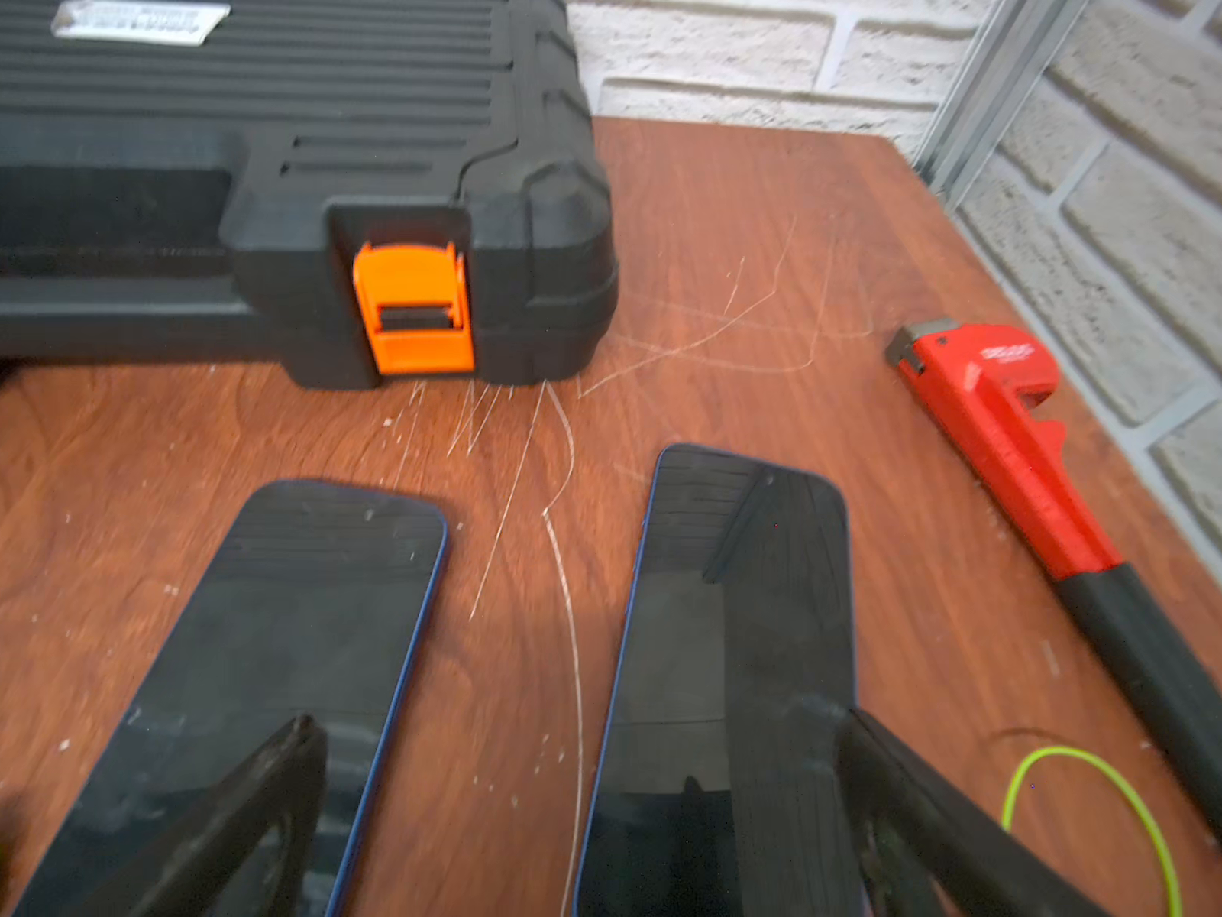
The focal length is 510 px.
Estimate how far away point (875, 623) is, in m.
0.170
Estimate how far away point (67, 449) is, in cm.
18.7
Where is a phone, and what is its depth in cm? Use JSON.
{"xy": [218, 813], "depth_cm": 6.2}
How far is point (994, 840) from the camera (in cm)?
6.5
